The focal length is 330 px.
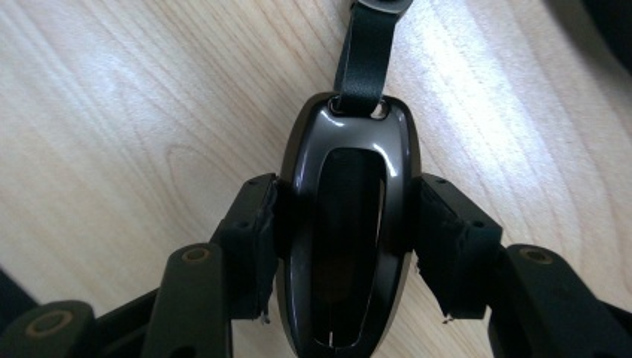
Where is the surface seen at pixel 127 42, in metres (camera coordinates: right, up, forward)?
(-0.066, 0.048, 0.113)

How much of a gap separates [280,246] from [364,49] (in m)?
0.053

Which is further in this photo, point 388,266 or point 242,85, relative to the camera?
point 242,85

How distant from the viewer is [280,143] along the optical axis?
121 millimetres

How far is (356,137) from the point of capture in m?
0.075

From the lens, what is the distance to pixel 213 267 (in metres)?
0.062

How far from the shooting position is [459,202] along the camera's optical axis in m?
0.075

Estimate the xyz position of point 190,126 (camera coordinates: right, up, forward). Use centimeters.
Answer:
(-4.7, 2.0, 12.0)

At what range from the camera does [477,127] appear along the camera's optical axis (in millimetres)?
115

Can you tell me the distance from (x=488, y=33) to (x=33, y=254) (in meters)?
0.201

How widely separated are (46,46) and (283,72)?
85 millimetres

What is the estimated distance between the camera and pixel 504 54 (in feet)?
0.353

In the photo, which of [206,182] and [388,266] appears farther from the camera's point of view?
[206,182]

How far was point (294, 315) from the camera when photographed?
0.274ft

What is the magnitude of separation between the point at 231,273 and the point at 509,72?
4.27 inches

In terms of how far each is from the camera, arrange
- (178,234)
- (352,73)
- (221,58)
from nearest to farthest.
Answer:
(352,73) < (221,58) < (178,234)

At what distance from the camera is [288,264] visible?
3.24 inches

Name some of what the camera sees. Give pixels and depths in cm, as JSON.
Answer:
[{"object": "dark glossy key fob", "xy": [346, 224], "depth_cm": 8.0}, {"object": "black strap", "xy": [368, 51], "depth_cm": 7.3}]
